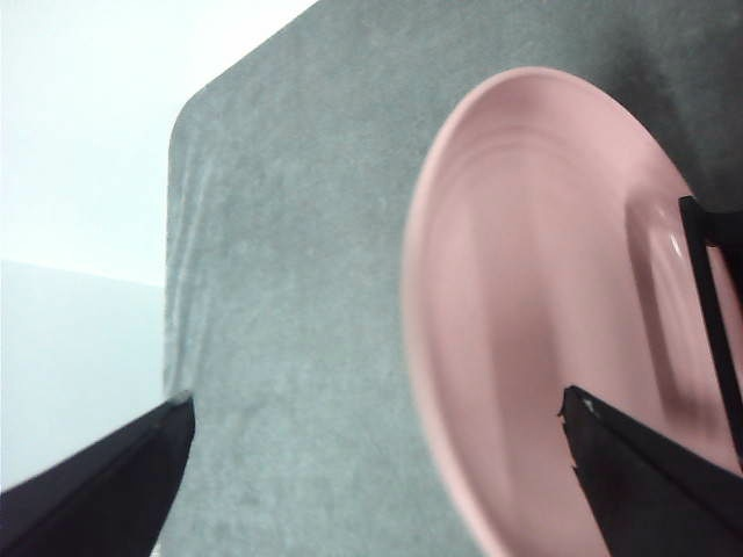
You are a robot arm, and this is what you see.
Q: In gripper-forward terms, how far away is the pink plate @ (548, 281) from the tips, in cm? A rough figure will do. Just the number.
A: 10
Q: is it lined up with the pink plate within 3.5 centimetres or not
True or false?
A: false
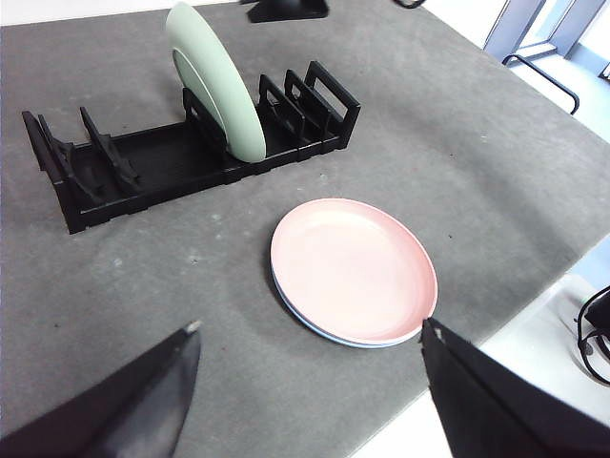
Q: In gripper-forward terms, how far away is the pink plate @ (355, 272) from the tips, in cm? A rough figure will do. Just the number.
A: 37
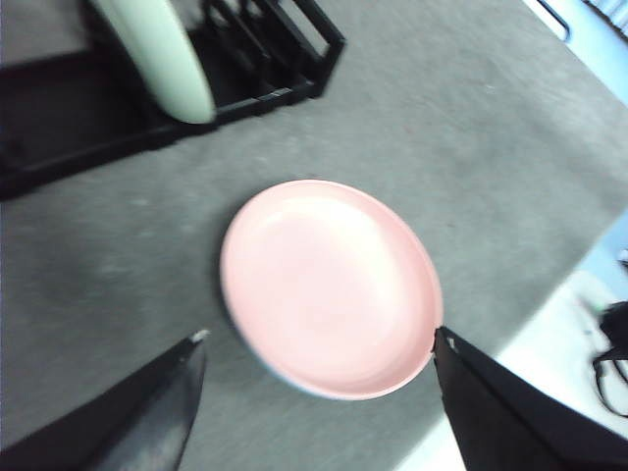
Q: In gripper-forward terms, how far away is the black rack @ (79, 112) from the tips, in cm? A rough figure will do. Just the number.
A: 31
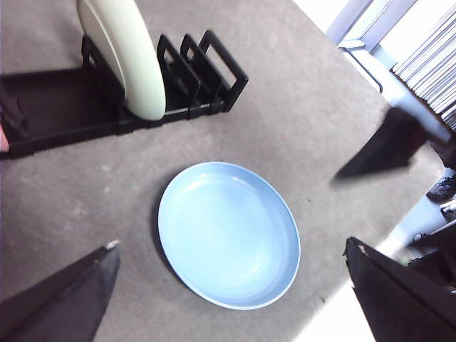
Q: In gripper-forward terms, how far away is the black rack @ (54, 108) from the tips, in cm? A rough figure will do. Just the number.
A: 31
